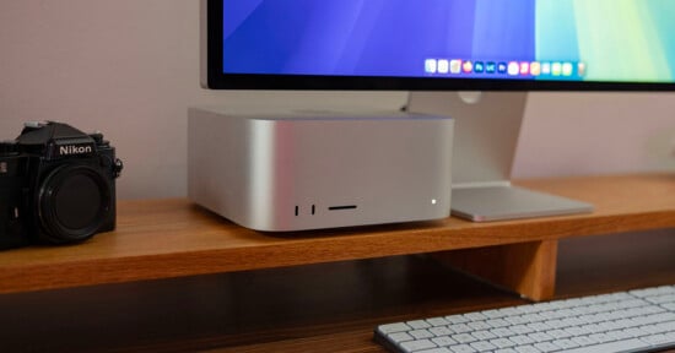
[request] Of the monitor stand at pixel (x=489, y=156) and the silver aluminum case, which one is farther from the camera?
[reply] monitor stand
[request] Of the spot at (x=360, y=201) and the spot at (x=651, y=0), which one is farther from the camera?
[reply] spot at (x=651, y=0)
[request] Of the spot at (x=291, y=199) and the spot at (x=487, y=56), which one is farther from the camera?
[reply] spot at (x=487, y=56)
